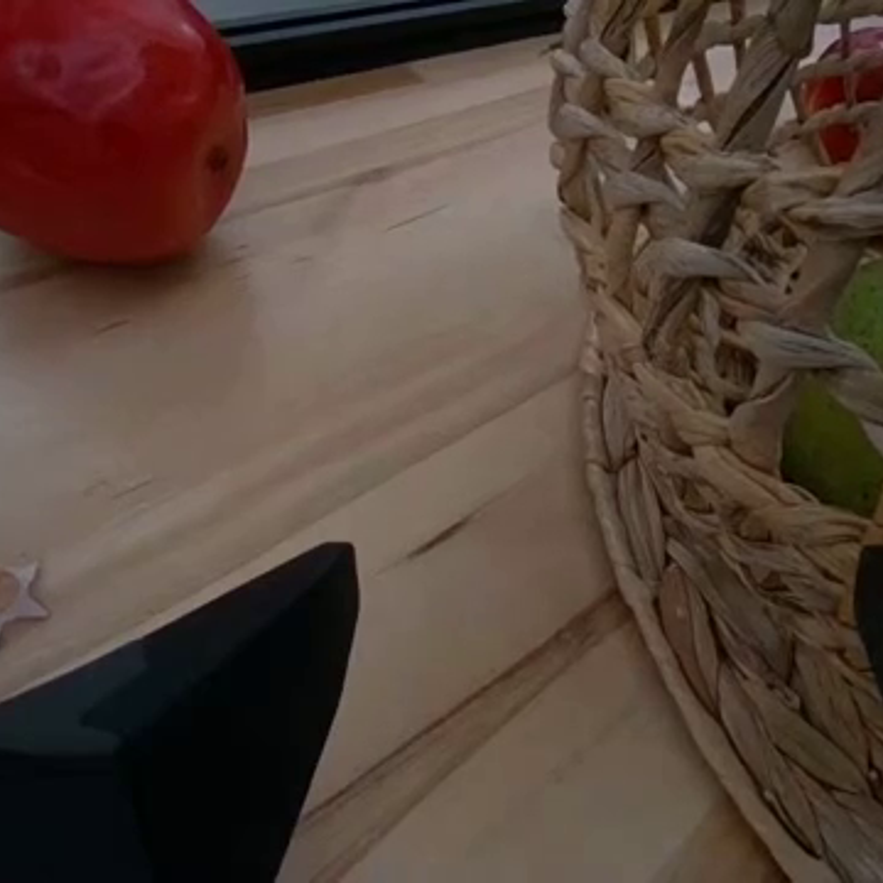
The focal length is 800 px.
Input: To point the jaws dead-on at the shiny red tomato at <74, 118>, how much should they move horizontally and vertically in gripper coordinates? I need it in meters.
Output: You'd move 0.132 meters to the left and 0.066 meters up.
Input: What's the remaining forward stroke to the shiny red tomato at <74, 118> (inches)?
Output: Around 4.7 inches forward.
